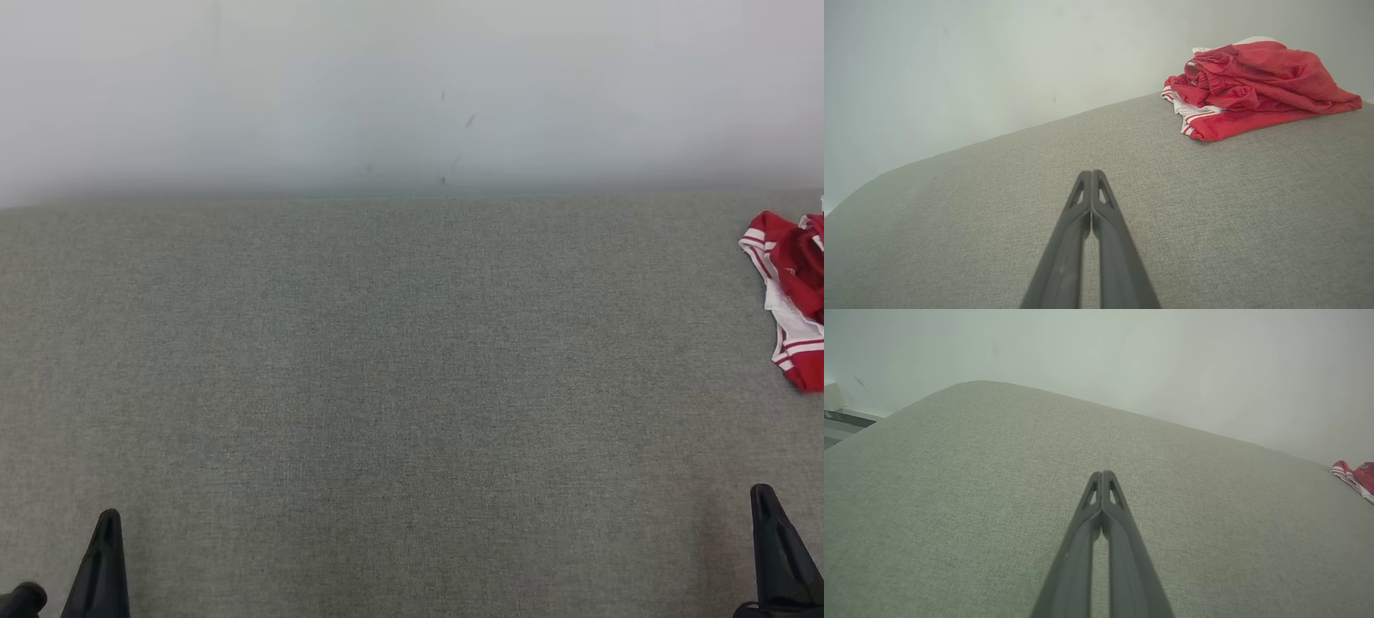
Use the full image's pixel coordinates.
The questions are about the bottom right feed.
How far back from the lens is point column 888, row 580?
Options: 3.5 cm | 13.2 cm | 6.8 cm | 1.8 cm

13.2 cm

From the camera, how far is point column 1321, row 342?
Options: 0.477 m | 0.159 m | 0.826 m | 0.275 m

0.477 m

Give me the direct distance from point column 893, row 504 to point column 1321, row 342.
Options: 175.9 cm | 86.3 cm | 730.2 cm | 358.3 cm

86.3 cm

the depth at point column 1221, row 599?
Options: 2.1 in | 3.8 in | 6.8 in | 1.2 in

6.8 in

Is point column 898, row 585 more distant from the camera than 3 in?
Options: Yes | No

Yes

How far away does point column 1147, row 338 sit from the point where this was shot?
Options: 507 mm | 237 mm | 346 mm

507 mm

